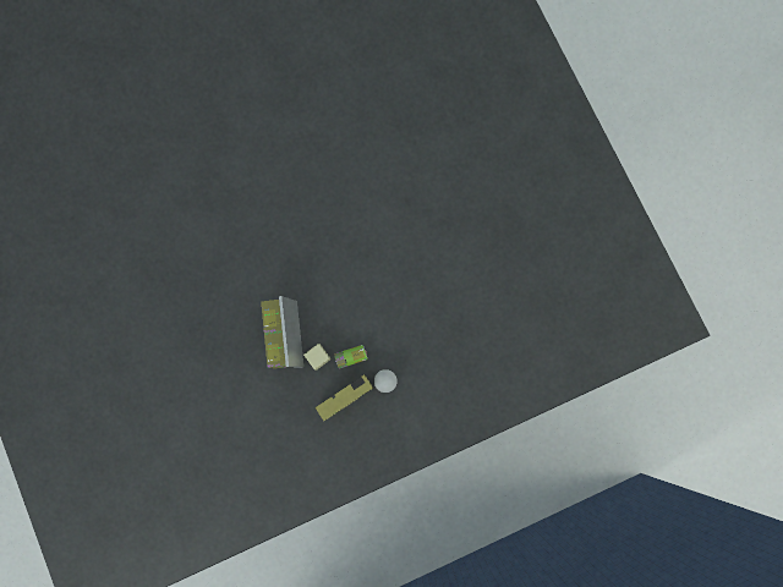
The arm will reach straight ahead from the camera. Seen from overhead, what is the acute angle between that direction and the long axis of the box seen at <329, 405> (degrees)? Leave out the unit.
59
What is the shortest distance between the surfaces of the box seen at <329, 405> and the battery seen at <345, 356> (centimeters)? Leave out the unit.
2.3
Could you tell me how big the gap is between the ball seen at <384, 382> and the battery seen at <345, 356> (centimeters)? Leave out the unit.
2.8
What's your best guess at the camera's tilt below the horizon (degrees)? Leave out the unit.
82
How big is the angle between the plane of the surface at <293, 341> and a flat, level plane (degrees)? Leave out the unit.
78
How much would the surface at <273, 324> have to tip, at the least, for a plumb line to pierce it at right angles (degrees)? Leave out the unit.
0
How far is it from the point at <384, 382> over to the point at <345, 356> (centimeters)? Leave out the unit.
7.7
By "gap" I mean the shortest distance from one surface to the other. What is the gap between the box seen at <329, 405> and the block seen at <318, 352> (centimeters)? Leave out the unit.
5.2
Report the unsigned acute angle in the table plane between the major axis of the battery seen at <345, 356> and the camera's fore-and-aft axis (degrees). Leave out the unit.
75
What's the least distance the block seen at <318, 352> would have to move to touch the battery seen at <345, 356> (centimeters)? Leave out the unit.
0.8
